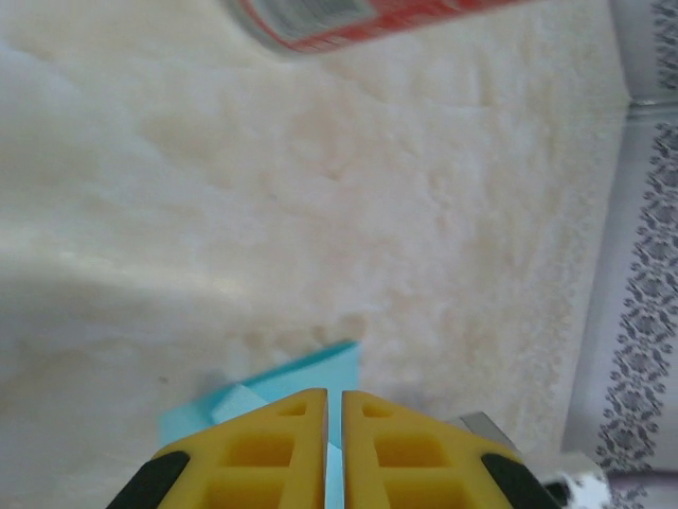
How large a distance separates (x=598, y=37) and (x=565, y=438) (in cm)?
57.1

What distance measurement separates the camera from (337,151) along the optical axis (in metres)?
0.18

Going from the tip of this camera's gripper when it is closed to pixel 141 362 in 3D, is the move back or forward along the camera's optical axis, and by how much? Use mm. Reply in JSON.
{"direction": "forward", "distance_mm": 34}

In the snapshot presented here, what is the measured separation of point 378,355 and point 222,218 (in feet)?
0.40

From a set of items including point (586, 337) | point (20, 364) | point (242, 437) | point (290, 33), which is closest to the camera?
point (242, 437)

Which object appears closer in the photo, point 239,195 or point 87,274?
point 87,274

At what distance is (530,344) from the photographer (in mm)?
431

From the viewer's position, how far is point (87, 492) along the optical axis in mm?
120

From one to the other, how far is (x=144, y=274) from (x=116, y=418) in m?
0.04

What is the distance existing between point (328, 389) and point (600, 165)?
565 millimetres

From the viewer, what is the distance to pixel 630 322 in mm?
651

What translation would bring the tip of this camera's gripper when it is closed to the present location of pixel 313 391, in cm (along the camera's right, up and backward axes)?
(-0.5, 0.6, 0.6)

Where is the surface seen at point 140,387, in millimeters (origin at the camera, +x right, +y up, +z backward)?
(-59, -40, -128)

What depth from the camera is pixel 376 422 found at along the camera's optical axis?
7.4 centimetres

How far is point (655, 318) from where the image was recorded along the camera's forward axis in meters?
0.63

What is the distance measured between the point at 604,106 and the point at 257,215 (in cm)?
57.8

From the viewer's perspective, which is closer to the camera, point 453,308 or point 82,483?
point 82,483

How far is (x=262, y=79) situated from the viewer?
0.15 m

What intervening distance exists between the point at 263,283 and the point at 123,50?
0.09m

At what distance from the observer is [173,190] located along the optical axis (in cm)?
12.8

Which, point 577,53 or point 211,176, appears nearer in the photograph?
point 211,176

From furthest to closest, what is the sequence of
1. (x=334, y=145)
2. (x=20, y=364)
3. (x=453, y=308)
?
(x=453, y=308) → (x=334, y=145) → (x=20, y=364)

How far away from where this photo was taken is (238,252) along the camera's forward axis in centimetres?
14.9

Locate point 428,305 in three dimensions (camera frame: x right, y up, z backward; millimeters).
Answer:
(60, -29, -257)

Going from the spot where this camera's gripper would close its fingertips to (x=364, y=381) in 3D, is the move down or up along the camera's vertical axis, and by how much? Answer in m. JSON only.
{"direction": "down", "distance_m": 0.030}

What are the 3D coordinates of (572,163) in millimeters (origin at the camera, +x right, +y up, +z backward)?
(270, 106, -463)

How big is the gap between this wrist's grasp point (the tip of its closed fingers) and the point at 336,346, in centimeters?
10.3
